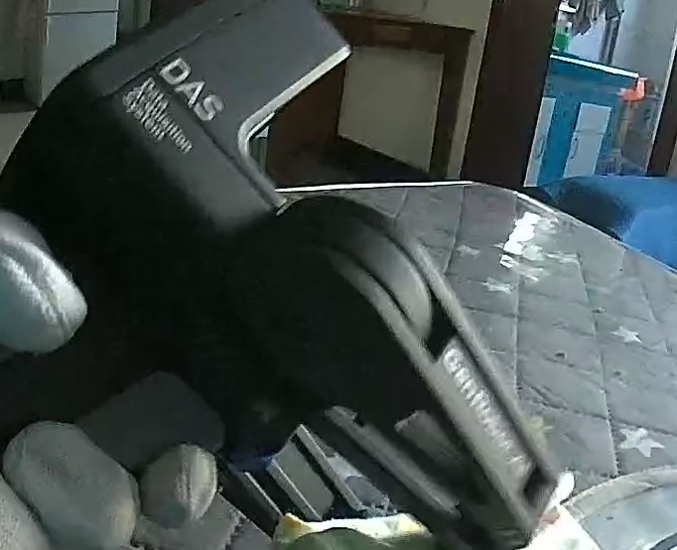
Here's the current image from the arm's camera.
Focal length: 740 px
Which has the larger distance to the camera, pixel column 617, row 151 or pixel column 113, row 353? Pixel column 617, row 151
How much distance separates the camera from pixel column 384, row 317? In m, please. 0.137 metres
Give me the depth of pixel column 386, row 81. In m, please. 3.109 metres
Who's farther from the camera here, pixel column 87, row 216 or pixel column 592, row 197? Pixel column 592, row 197
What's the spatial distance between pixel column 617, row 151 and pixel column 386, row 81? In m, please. 1.380 metres
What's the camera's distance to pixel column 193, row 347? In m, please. 0.159 metres
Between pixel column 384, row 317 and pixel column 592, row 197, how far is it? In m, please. 1.447 metres
